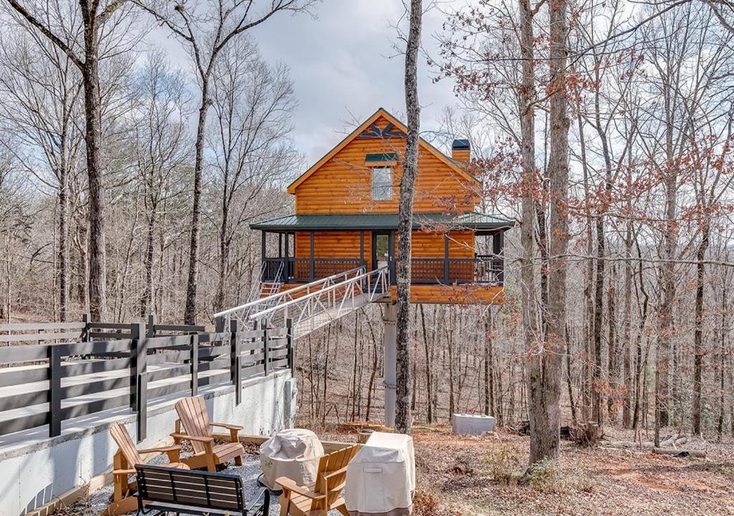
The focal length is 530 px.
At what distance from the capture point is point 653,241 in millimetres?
19688

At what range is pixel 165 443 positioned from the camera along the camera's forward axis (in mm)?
7379

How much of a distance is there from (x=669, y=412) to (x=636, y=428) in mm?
2940

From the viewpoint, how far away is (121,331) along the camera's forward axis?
43.6 ft

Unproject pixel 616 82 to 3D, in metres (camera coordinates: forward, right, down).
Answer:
(16.20, 7.71, -5.43)

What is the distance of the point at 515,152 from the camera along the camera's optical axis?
12898mm

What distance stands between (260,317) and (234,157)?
13947 mm

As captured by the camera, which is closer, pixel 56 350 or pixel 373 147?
pixel 56 350

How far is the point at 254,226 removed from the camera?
55.9 feet

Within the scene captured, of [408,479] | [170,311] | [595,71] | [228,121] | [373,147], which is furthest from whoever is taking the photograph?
[170,311]

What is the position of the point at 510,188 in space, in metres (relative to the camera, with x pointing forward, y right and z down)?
(10.95, 3.00, -1.46)

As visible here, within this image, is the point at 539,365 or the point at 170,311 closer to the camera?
the point at 539,365

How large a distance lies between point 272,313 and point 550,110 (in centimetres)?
768

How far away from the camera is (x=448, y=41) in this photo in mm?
10523

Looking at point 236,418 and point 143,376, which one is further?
point 236,418

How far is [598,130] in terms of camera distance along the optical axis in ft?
67.6

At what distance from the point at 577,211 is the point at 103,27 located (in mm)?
16649

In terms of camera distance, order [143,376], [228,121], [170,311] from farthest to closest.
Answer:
[170,311], [228,121], [143,376]

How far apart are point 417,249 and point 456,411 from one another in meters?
13.5

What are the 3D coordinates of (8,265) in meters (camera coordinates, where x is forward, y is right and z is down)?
(22.20, -15.14, 0.32)

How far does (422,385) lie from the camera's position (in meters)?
32.1

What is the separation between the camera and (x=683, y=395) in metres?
20.1

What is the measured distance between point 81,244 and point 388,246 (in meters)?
12.9
